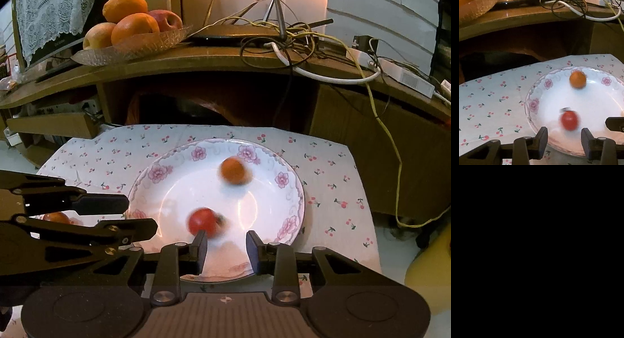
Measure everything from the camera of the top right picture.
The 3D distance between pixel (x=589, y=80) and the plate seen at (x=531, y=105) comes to 12.4 cm.
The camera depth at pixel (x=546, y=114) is 22.7 cm.
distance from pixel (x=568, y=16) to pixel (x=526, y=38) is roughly 13.3 cm
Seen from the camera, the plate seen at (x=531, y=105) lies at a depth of 22.3 cm.
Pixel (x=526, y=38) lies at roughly 38.5 cm from the camera.
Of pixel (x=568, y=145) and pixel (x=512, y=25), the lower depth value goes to pixel (x=568, y=145).
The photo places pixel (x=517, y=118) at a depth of 23.7 cm.
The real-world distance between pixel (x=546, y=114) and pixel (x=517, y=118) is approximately 5.0 cm.
